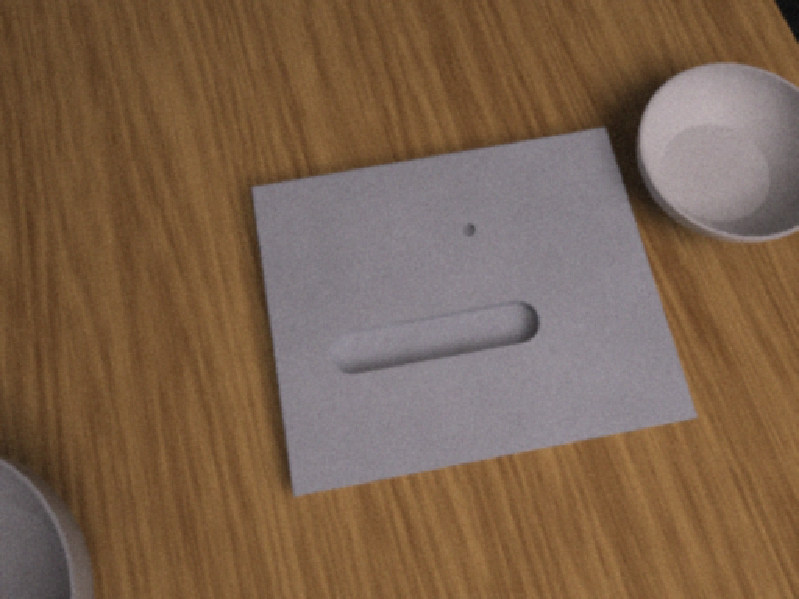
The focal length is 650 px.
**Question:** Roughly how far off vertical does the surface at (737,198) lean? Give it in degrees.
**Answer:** 90°

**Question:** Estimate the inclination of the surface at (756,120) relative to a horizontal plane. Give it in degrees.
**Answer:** 37°

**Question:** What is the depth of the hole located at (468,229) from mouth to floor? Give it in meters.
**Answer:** 0.004 m

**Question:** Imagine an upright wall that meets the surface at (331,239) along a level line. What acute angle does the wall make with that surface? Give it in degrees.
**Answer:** 90°

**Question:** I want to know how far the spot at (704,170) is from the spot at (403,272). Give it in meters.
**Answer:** 0.176 m

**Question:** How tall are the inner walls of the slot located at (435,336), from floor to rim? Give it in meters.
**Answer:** 0.008 m

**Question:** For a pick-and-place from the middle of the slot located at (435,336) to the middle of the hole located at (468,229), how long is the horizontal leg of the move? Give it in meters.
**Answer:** 0.060 m

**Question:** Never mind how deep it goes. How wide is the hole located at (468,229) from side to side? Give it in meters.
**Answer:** 0.007 m

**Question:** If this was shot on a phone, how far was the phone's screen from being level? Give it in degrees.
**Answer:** 17°

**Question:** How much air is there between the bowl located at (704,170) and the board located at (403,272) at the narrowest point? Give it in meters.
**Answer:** 0.010 m

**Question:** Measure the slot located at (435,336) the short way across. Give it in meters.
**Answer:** 0.022 m

